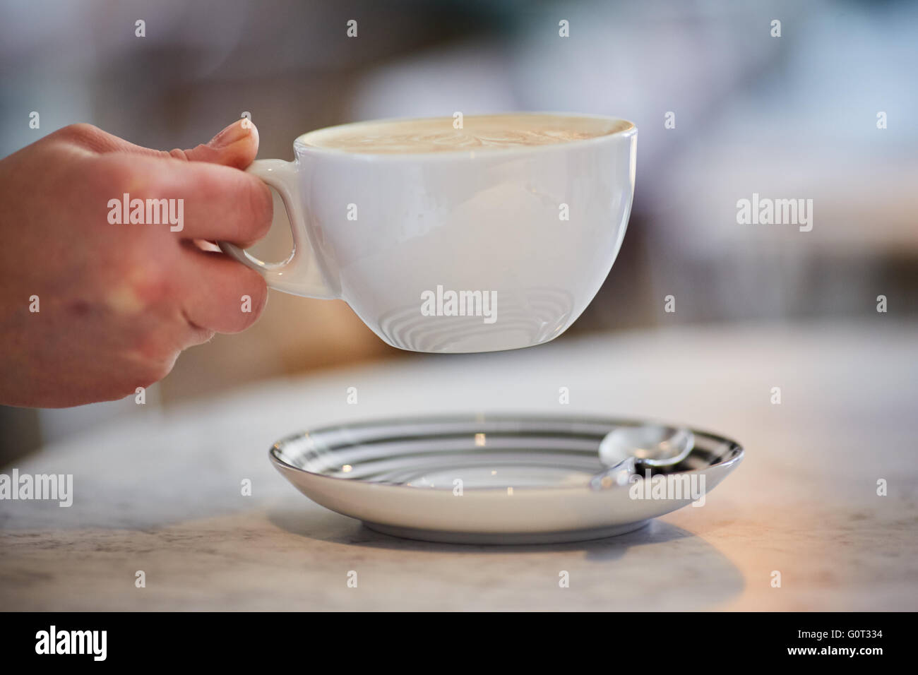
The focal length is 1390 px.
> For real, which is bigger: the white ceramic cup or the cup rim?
the white ceramic cup
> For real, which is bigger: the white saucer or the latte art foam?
the white saucer
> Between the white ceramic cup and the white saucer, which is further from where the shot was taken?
the white saucer
